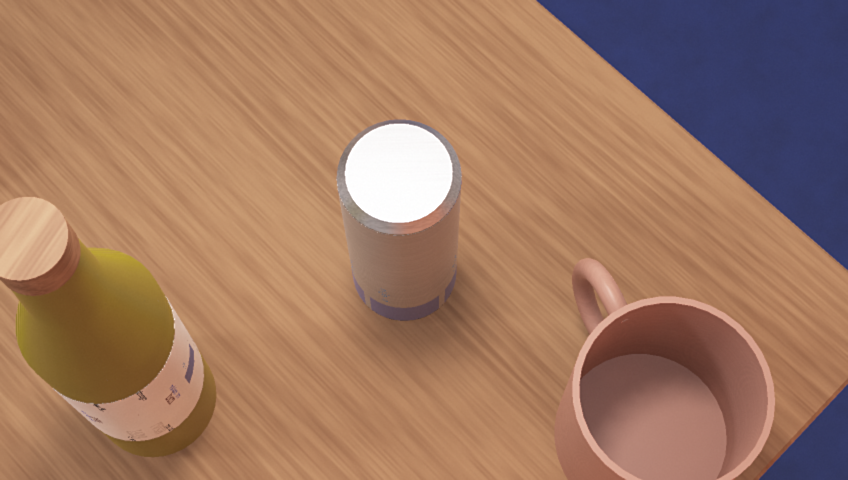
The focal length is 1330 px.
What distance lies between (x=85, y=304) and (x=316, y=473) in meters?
0.20

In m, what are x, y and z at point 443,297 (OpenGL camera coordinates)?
(0.010, -0.029, -0.666)

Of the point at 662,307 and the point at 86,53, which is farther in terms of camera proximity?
the point at 86,53

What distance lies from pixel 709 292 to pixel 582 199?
0.08 meters

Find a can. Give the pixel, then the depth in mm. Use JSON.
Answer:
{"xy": [401, 217], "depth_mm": 554}

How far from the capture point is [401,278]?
61.0 cm

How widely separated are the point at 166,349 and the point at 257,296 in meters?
0.14

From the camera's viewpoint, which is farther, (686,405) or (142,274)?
(686,405)

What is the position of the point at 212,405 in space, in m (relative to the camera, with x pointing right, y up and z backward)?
(-0.104, -0.082, -0.657)

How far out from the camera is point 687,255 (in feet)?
2.26

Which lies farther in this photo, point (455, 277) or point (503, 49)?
point (503, 49)

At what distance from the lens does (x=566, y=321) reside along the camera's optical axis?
2.224 ft

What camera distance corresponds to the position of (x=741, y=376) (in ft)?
2.00

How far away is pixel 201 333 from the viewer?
2.220ft

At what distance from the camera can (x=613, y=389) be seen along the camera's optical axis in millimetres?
661

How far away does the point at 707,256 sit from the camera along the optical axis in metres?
0.69

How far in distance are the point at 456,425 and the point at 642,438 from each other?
0.09m

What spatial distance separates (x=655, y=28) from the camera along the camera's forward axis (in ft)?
5.18

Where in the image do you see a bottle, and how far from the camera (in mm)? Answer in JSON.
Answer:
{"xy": [103, 333], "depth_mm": 504}
